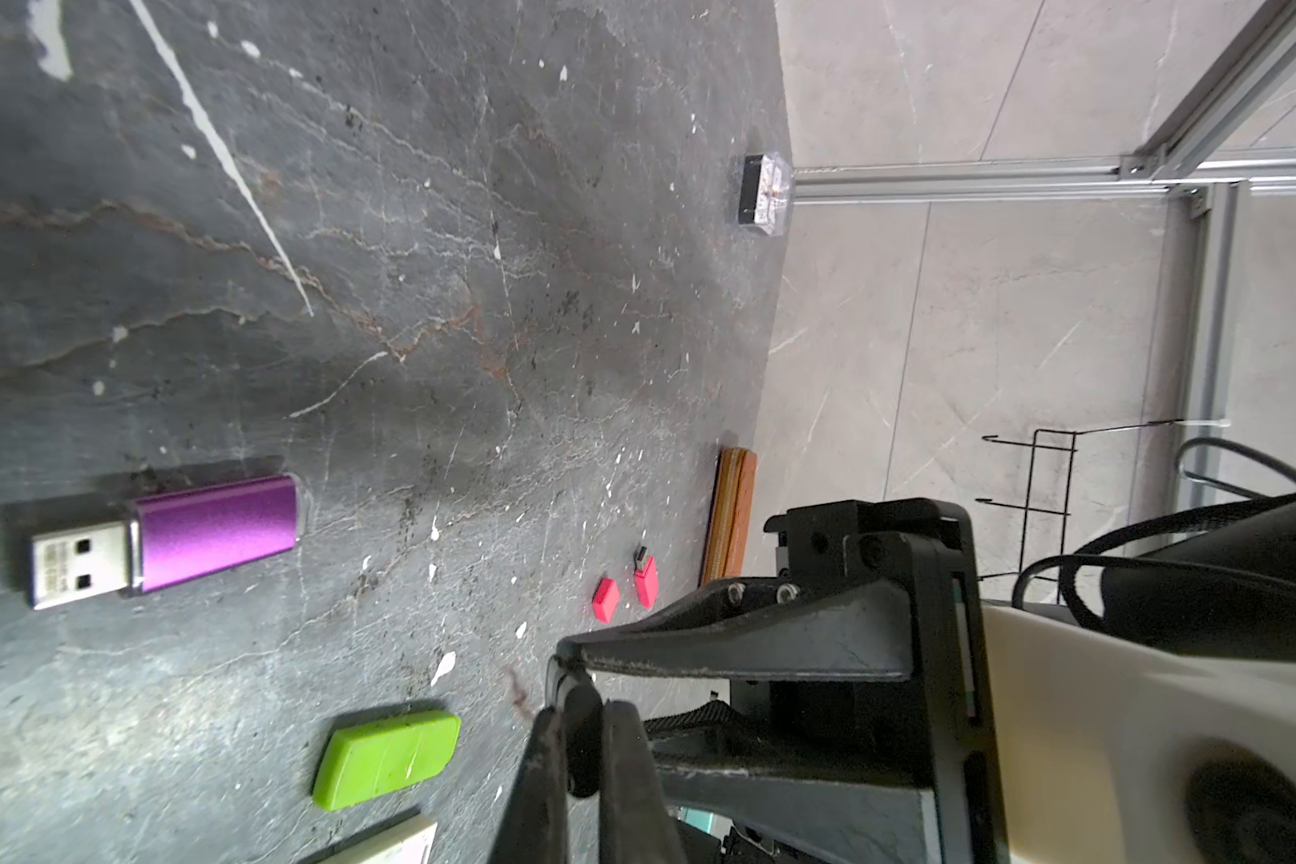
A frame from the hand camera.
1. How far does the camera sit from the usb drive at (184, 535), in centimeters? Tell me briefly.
The camera is separated from the usb drive at (184, 535) by 10.5 centimeters.
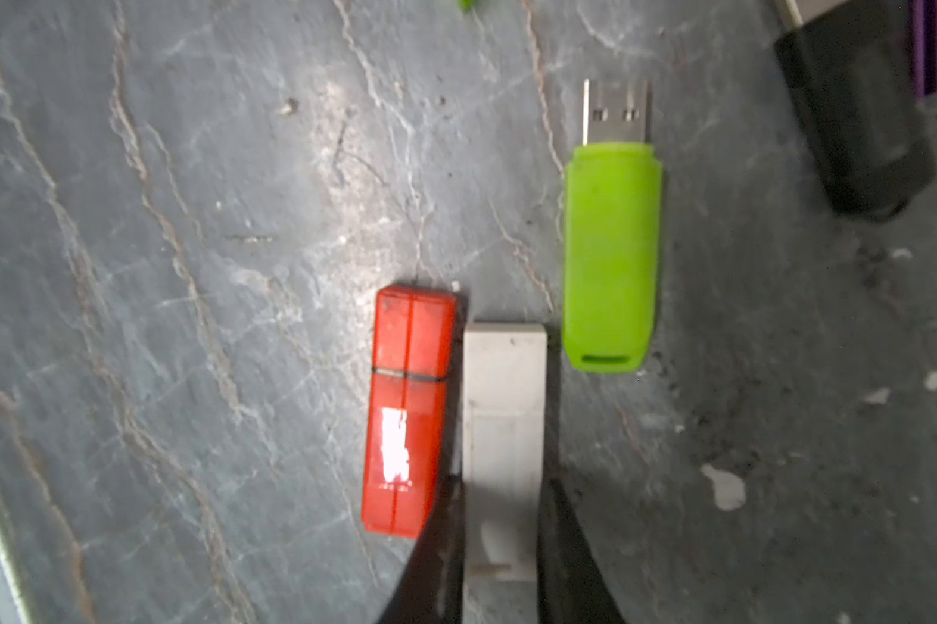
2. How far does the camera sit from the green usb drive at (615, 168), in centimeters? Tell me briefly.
The camera is separated from the green usb drive at (615, 168) by 7.7 centimeters.
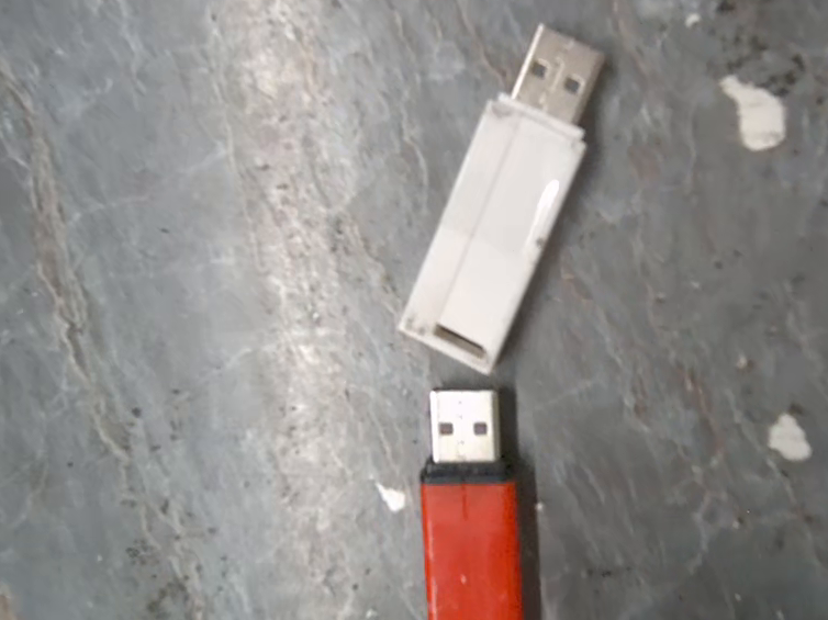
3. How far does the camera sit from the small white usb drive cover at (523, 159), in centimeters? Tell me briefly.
The camera is separated from the small white usb drive cover at (523, 159) by 12.4 centimeters.
